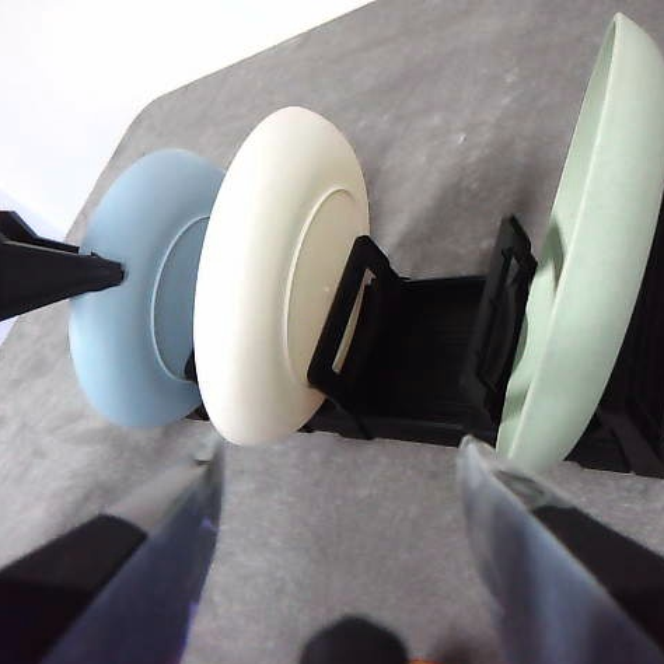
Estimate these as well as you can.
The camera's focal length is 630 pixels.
For alignment with the blue plate at <132, 328>, what lateral step should the arm take?
=> left 0.129m
How far must the jaws travel forward to reach the level of the blue plate at <132, 328>?
=> ~0.248m
